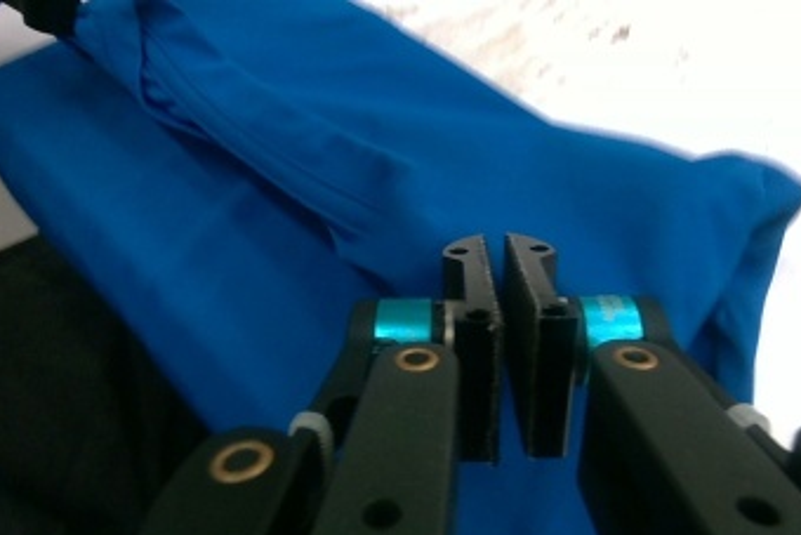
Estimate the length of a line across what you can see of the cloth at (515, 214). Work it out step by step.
Physical size ≈ 27.5 cm
Edge pixels: (29, 214), (792, 214)
Size in the image = 792 - 29 = 763 px
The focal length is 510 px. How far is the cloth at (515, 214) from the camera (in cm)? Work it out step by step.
Distance = focal length · physical size / size in the image = 510 · 27.5 / 763 = 18.4 cm
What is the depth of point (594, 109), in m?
0.223
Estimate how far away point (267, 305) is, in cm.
15.6
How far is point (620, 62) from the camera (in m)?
0.245
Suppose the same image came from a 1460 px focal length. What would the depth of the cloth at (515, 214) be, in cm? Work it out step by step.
Distance = focal length · physical size / size in the image = 1460 · 27.5 / 763 = 52.6 cm
